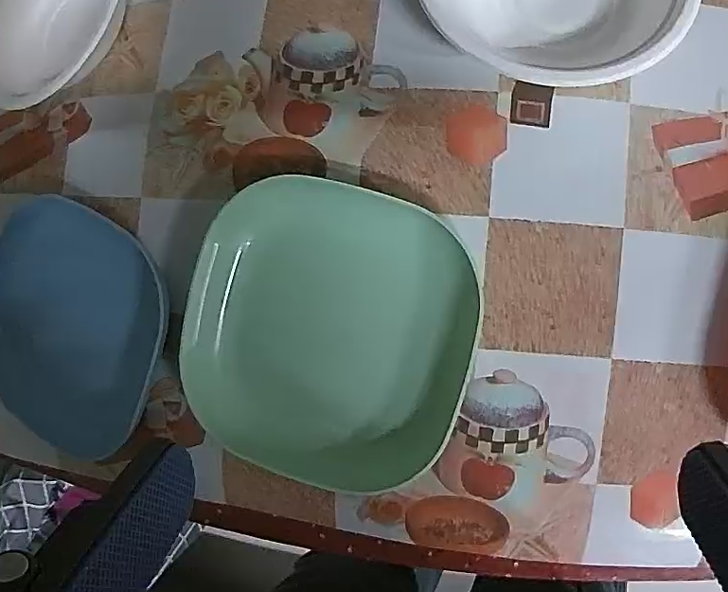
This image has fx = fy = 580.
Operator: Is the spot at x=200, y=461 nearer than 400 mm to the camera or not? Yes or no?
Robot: yes
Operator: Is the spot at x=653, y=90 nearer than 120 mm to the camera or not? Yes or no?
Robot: no
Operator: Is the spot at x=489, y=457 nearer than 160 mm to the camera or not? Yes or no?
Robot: no
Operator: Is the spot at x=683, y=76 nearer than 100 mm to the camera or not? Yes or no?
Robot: no
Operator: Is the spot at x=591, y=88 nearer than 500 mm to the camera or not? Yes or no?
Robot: yes
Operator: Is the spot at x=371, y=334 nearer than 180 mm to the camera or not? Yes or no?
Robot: no
